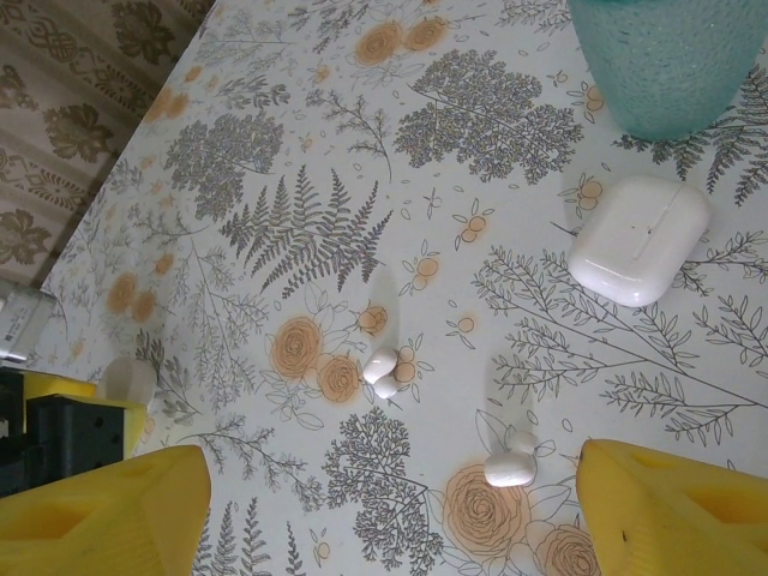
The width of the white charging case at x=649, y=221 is 1.7 in.
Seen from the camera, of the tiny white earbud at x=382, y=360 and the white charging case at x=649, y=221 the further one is the tiny white earbud.
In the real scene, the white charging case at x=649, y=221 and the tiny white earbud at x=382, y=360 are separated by 5.6 in, point to point.
